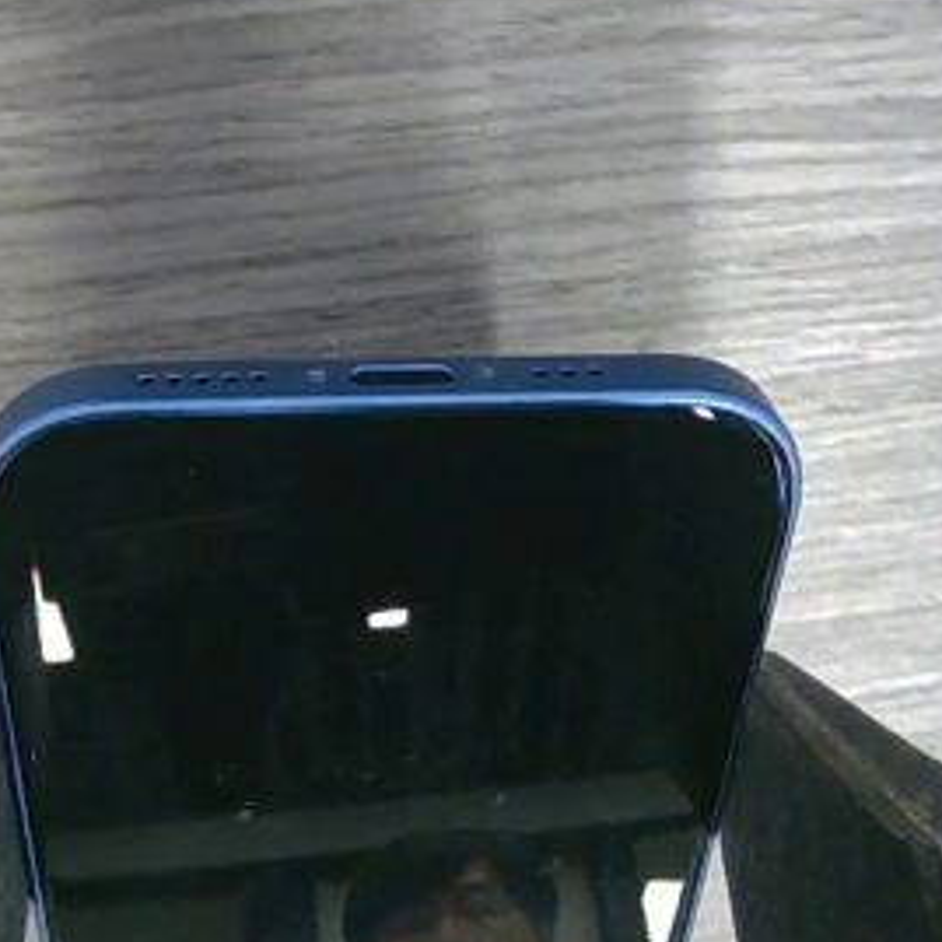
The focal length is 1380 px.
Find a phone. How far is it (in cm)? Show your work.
Position in the image: (379, 649)
Endpoints: (22, 832), (715, 824)
Apparent span = sqrt((715 - 22)^2 + (832 - 824)^2) = 693 px
Real span ≈ 6.8 cm
Distance = focal length * real span / apparent span = 1380 * 6.8 / 693 = 13.5 cm
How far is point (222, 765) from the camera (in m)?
0.13
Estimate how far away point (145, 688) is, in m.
0.12
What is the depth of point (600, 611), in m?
0.12
